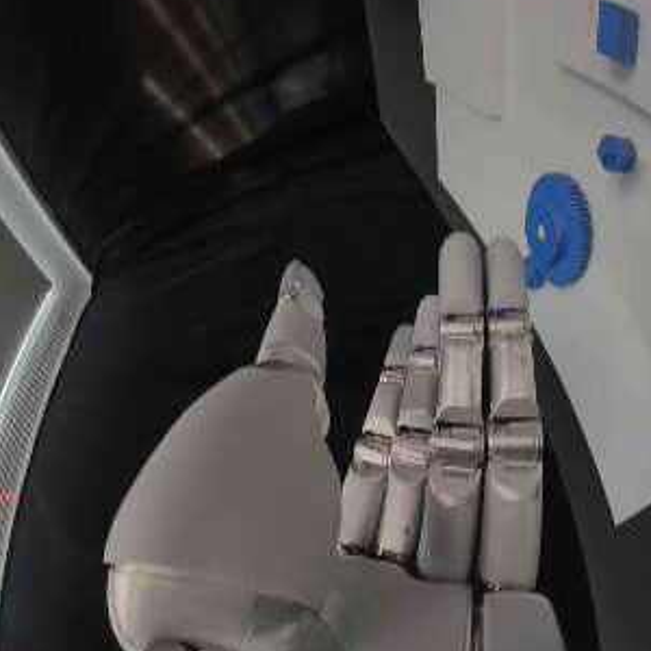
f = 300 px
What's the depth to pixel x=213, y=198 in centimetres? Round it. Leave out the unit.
133
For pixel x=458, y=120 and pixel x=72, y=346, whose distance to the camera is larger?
pixel x=72, y=346
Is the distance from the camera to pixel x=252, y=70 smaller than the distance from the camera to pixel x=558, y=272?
no
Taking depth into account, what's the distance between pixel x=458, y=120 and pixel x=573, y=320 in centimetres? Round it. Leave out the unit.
17
